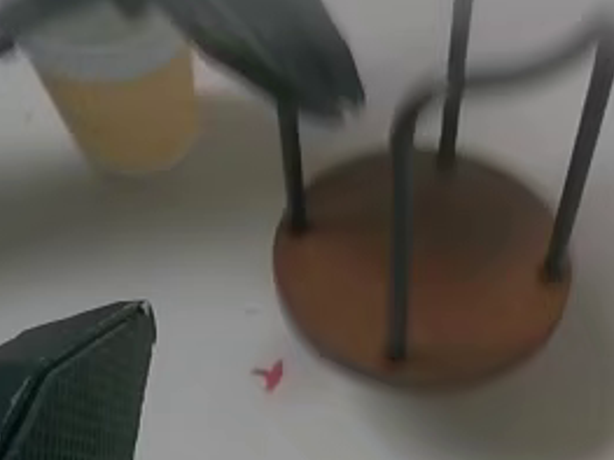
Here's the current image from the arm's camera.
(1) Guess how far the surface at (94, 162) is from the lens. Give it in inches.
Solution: approx. 15.8 in
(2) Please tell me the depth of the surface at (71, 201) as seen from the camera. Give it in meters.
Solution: approx. 0.399 m
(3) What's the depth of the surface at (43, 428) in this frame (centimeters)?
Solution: approx. 7.4 cm
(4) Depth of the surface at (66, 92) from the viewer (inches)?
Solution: approx. 14.2 in
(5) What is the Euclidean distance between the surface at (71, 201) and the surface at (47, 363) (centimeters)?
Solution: approx. 33.1 cm
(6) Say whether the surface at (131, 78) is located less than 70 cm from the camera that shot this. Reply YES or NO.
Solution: YES
